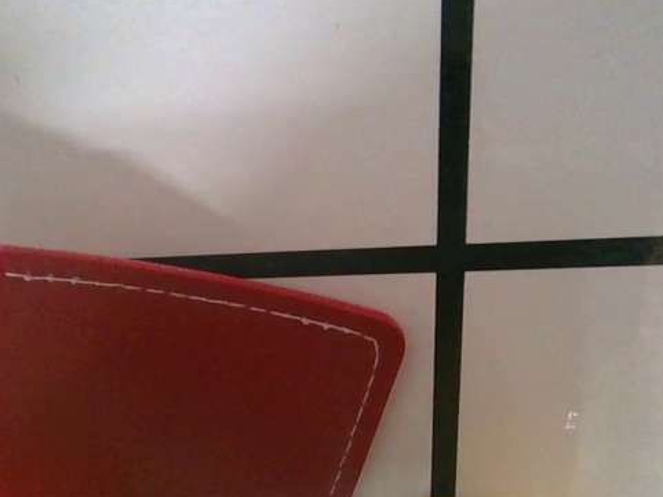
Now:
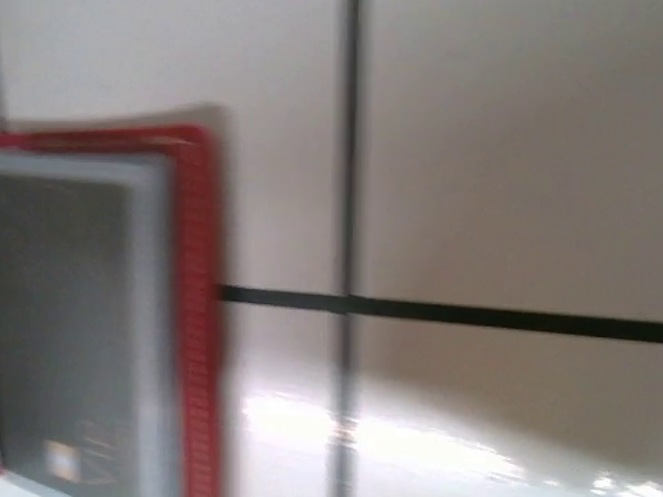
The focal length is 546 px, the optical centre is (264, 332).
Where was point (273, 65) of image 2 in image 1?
out of view
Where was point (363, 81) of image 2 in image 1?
out of view
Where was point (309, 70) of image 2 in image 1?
out of view
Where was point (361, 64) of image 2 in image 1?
out of view
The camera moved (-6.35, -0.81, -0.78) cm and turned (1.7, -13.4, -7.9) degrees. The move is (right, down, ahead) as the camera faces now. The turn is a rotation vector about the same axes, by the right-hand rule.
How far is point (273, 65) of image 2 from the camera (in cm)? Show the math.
Same point in image 1: out of view, so can't triangulate
Depth ~ 11.1 cm
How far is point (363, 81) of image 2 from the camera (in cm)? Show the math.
Same point in image 1: out of view, so can't triangulate
Depth ~ 10.5 cm
